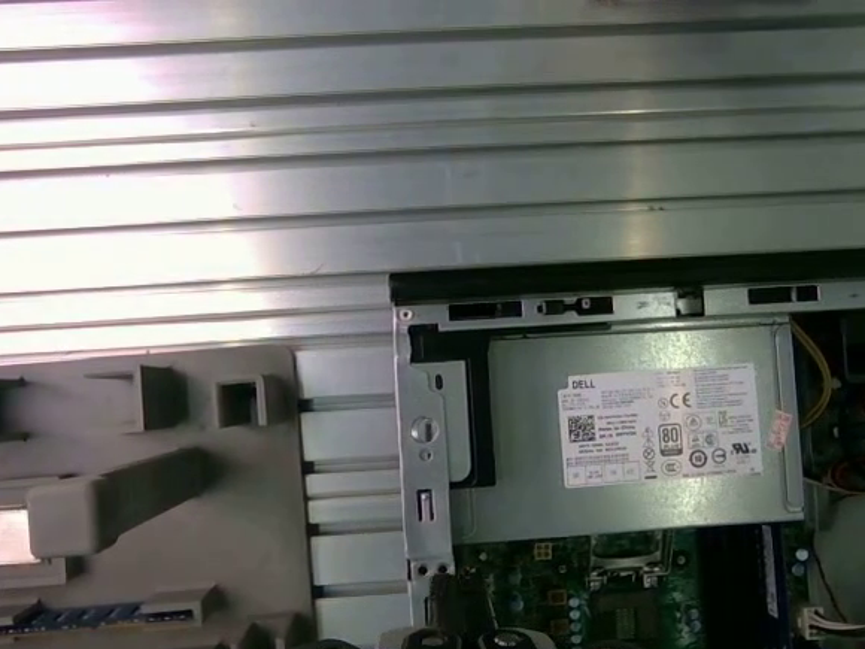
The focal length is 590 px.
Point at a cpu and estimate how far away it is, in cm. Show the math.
Pixel: (6, 533)
Edge pixels: (10, 510), (13, 565)
Size in the image = sqrt((13 - 10)^2 + (565 - 510)^2) = 55 px
True size: about 3.3 cm
Distance from the camera = focal length * true size / size in the image = 590 * 3.3 / 55 = 35.4 cm
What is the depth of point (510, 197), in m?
0.388
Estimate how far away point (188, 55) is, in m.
0.386
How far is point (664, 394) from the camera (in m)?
0.226
